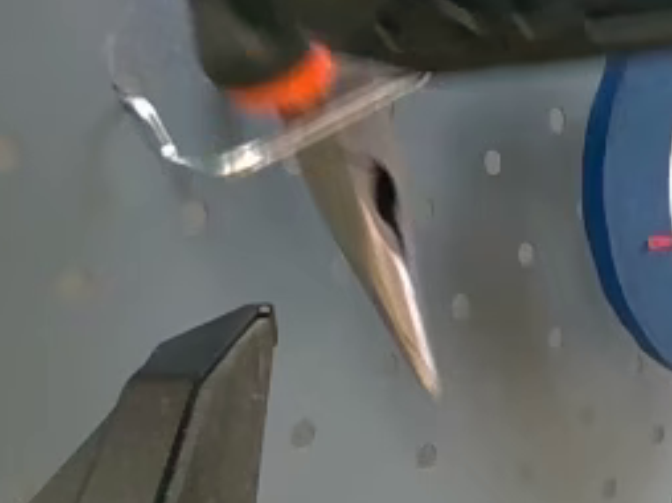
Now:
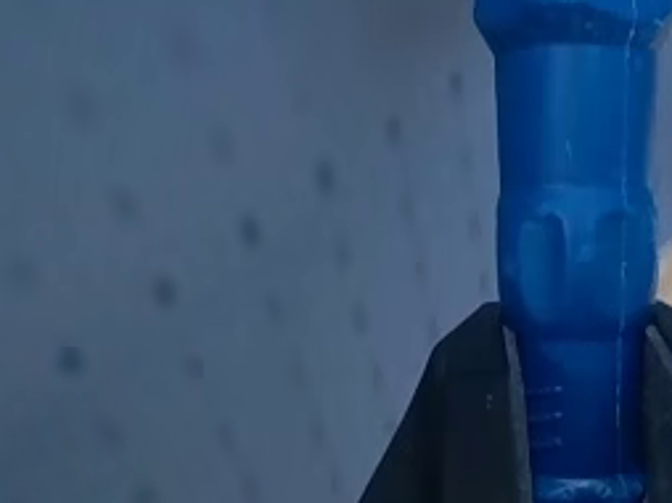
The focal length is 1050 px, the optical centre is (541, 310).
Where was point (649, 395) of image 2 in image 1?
on the gripper
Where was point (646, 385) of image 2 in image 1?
on the gripper
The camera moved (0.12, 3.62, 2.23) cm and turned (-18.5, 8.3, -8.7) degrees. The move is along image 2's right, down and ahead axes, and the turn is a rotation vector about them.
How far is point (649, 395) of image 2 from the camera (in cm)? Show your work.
Same point in image 1: it moves with the camera, so can't triangulate
Depth ~ 11.8 cm
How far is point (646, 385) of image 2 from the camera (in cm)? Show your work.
Same point in image 1: it moves with the camera, so can't triangulate
Depth ~ 12.0 cm
